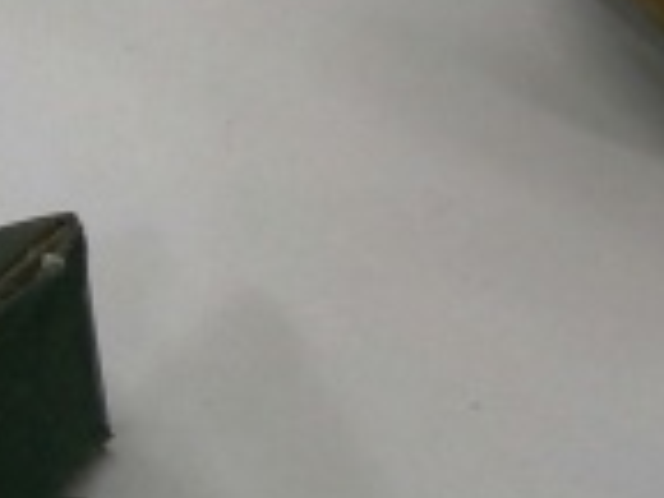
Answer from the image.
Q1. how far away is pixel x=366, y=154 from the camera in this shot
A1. 0.117 m

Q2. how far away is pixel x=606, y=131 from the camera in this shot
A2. 0.114 m

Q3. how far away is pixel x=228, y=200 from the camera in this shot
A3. 0.116 m

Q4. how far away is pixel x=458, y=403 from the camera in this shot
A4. 0.098 m

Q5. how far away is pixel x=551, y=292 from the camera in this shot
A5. 0.103 m

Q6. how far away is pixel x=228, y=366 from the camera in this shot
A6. 0.104 m

